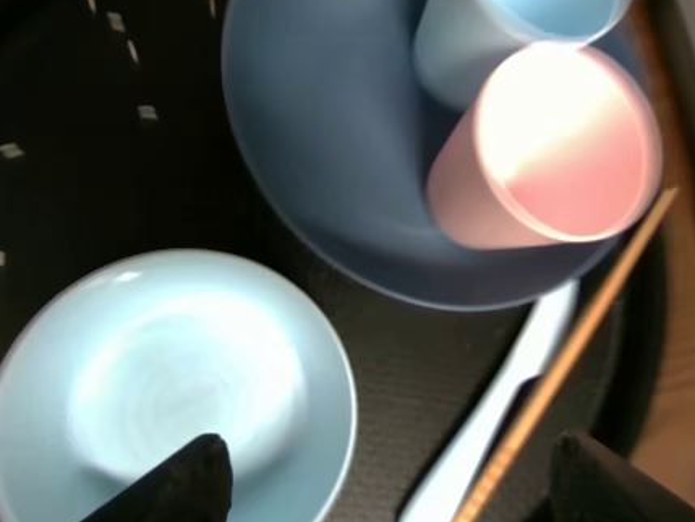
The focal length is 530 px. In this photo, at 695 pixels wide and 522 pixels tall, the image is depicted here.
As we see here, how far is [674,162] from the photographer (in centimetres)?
31.2

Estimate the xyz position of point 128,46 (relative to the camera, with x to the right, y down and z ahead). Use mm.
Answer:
(-99, -97, 249)

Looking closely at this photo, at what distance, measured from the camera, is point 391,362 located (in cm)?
25.1

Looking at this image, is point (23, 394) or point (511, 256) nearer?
point (23, 394)

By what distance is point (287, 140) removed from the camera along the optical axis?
0.253m

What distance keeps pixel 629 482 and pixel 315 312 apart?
143 millimetres

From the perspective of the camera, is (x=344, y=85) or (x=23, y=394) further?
(x=344, y=85)

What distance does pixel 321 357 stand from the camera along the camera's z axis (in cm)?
21.2

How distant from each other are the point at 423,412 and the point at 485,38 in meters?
0.169

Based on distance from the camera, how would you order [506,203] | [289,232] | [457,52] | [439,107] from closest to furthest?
[506,203] → [457,52] → [289,232] → [439,107]

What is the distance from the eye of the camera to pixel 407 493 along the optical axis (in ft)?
0.793

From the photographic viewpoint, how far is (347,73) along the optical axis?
26.8 cm

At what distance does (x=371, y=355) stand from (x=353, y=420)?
5.7cm

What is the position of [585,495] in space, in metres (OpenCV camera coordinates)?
(0.037, 0.036, 0.077)

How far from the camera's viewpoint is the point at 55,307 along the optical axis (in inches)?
7.07

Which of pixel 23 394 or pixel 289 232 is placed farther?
pixel 289 232

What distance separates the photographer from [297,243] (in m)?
0.251

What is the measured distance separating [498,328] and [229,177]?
152 mm

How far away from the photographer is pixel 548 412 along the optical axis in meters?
0.262

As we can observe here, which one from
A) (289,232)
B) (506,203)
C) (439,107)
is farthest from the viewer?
(439,107)

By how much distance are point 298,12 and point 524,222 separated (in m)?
0.158

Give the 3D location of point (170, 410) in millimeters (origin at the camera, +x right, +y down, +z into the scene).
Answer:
(-73, 63, 225)

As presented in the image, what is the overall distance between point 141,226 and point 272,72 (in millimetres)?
93
